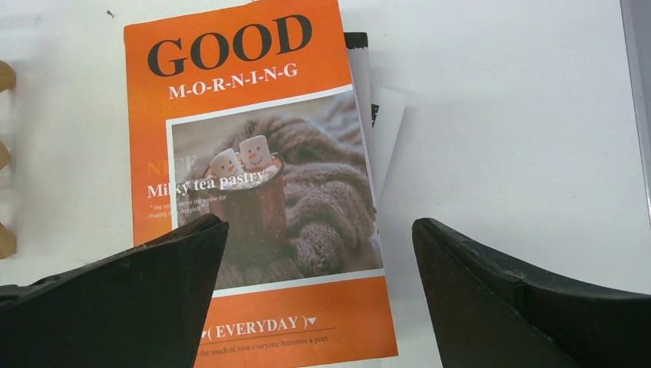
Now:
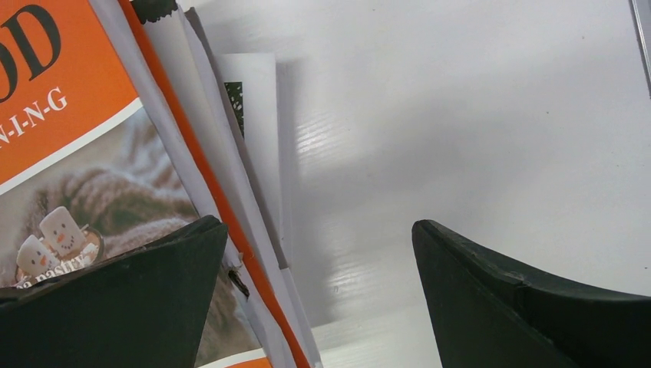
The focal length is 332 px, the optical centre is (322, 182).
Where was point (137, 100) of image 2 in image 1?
[350, 85]
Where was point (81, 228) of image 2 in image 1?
[271, 154]
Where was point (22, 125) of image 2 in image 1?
[258, 78]
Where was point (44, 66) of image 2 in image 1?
[291, 49]
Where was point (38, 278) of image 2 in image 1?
[221, 180]
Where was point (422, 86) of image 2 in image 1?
[493, 152]
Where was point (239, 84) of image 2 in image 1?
[377, 107]
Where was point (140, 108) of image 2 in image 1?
[349, 90]
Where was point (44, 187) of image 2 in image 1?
[256, 119]
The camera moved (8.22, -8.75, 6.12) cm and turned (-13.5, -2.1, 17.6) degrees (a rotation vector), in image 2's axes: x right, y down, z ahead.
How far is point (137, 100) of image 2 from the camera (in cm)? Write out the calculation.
Match in image 1: (350, 85)
Lens distortion: small
Without the rotation = (350, 85) rotated by (13.5, 2.1, -17.6) degrees = (319, -14)
Disparity in x = 319 - 137 = 182 px
Pixels from centre = 319 - 322 = -3 px
Depth = (focal length × move right - pixels from centre × move ahead) / disparity = (332 × 8.22 - (-3) × 6.12) / 182 = (2729.04 - (-18.36)) / 182 = 2747.4 / 182 = 15.1 cm
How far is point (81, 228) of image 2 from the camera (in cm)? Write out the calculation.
Match in image 1: (271, 154)
Lens distortion: small
Without the rotation = (271, 154) rotated by (13.5, 2.1, -17.6) degrees = (263, 90)
Disparity in x = 263 - 81 = 182 px
Pixels from centre = 263 - 322 = -59 px
Depth = (focal length × move right - pixels from centre × move ahead) / disparity = (332 × 8.22 - (-59) × 6.12) / 182 = (2729.04 - (-361.08)) / 182 = 3090.12 / 182 = 17.0 cm
